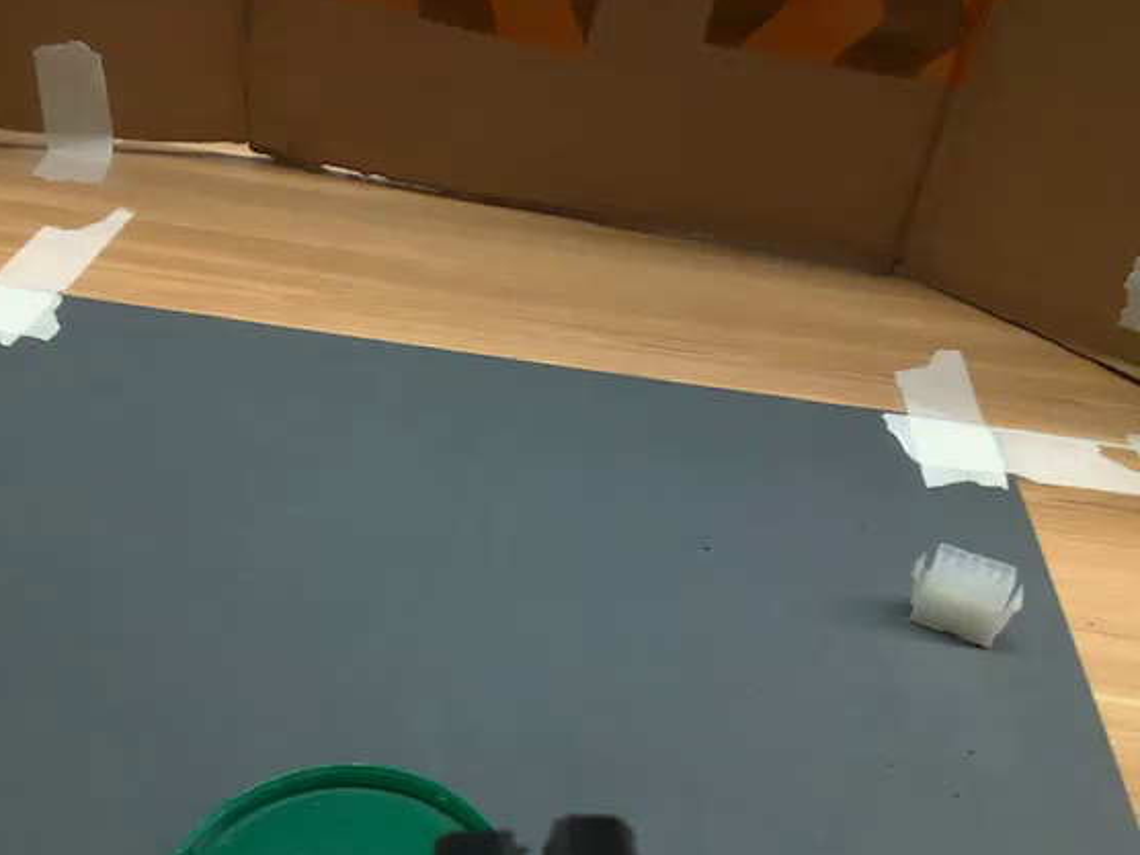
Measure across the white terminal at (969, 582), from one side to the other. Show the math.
Actual size ~ 2.5 cm
Edges: (953, 631), (978, 556)
Apparent size = sqrt((978 - 953)**2 + (631 - 556)**2) = 79 px
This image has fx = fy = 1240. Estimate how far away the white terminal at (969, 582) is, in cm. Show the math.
Distance = focal length * actual size / apparent size = 1240 * 2.5 / 79 = 39.2 cm
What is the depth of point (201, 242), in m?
0.549
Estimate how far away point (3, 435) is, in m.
0.425
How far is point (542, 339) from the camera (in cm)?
50.9
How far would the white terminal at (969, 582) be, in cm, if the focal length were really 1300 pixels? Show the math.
Distance = focal length * actual size / apparent size = 1300 * 2.5 / 79 = 41.1 cm
